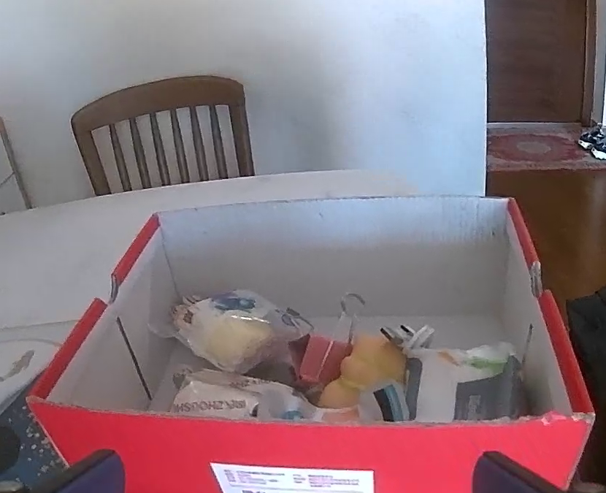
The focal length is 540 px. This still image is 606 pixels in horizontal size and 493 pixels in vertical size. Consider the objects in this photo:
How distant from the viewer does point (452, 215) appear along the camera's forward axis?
39.6 cm

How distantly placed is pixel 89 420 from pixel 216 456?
0.223ft

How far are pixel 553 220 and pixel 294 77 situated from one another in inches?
52.14

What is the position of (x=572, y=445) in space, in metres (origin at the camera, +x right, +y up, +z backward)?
(0.123, -0.086, -0.212)

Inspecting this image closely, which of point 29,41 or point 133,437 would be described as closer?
point 133,437

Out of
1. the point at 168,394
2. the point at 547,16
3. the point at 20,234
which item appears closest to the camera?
the point at 168,394

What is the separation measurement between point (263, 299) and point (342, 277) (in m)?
0.068

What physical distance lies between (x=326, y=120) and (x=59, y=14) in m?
0.756

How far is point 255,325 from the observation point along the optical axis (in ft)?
1.252

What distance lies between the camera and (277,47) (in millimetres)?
1283

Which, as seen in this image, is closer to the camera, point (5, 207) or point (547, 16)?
point (5, 207)

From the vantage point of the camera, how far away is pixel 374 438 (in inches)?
8.73

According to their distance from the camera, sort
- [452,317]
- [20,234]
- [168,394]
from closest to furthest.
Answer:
[168,394] → [452,317] → [20,234]

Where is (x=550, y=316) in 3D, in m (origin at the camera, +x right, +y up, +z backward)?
(0.133, -0.035, -0.270)

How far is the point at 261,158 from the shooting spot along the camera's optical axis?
1.435 meters

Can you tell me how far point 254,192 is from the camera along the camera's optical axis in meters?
0.706

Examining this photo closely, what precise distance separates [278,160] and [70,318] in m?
0.983

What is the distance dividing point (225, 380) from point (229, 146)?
109.7 cm

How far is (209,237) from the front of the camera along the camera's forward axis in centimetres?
43.6

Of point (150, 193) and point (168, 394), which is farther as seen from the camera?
point (150, 193)

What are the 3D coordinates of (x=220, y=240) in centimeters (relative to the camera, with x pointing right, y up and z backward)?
(-6.6, 0.5, -43.6)

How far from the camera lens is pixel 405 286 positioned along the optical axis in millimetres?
433

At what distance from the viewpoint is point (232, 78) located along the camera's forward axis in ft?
4.179
